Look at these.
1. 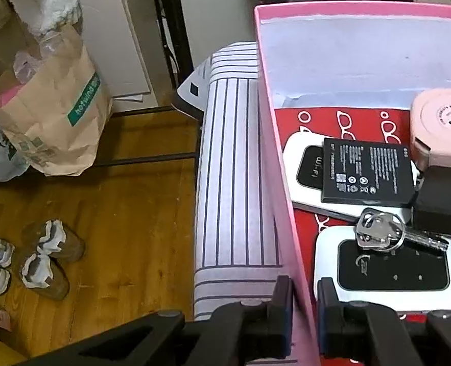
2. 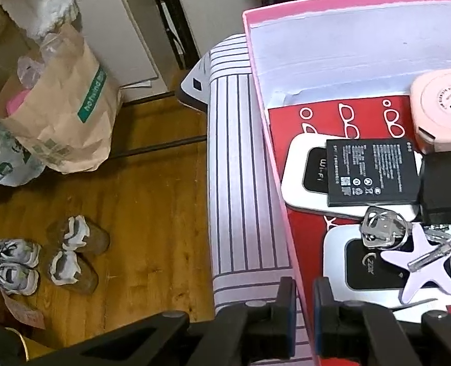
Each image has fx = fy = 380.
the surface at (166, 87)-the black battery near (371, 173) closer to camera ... The black battery near (371, 173).
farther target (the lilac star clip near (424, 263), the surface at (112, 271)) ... The surface at (112, 271).
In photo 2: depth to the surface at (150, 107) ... 54.0 in.
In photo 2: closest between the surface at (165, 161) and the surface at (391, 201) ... The surface at (391, 201).
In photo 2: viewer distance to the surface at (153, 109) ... 53.6 in.
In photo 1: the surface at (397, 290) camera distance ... 8.0 in.
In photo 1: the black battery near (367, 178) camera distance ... 9.6 in.
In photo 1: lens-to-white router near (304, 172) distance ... 10.2 in.
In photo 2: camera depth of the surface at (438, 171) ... 9.0 in.
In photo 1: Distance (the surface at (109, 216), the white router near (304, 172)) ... 38.9 in.
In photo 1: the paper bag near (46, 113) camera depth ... 35.1 in.
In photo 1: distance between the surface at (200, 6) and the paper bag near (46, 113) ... 19.5 in.
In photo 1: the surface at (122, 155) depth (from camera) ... 50.4 in.
